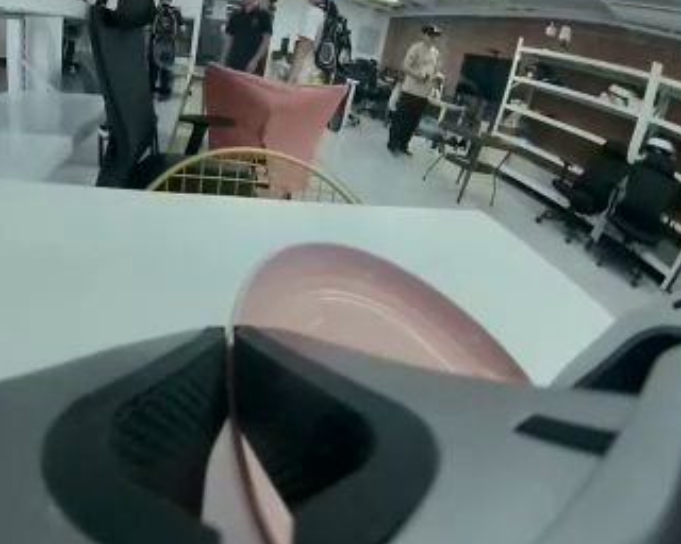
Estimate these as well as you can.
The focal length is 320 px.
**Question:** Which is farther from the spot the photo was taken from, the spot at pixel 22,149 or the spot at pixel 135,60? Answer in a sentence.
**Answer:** The spot at pixel 135,60 is more distant.

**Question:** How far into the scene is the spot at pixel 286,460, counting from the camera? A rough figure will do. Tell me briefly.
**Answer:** 4 inches, roughly.

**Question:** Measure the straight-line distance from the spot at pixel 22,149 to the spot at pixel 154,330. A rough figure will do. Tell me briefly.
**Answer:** Straight line: 31 inches.

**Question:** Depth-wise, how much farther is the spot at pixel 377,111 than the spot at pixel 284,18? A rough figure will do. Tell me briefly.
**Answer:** Roughly 57 inches.

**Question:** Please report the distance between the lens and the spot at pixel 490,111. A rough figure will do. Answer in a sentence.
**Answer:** The camera is 189 inches from the spot at pixel 490,111.

